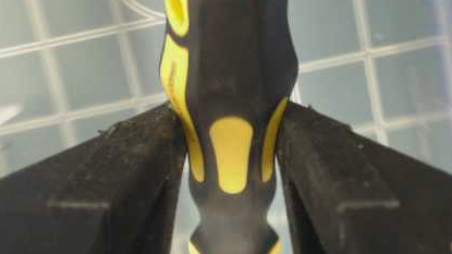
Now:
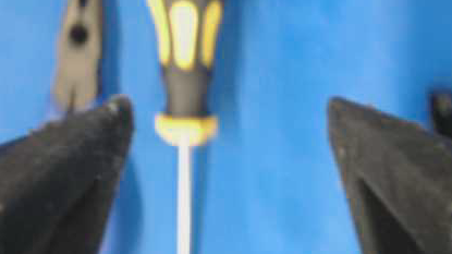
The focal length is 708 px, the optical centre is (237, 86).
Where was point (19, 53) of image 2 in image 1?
out of view
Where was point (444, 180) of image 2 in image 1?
on the gripper
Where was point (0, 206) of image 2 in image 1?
on the gripper
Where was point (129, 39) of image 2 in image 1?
out of view
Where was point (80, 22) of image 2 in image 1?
out of view
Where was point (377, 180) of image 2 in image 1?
on the gripper
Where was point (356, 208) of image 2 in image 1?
on the gripper
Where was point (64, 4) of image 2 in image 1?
out of view
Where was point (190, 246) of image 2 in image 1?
out of view
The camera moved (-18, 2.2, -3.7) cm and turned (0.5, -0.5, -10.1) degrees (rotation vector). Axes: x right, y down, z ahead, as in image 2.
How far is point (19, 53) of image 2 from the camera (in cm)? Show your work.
Match in image 1: out of view, so can't triangulate
Depth by eye ≈ 28.8 cm
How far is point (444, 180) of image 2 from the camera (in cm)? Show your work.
Match in image 1: it moves with the camera, so can't triangulate
Depth by eye ≈ 10.0 cm
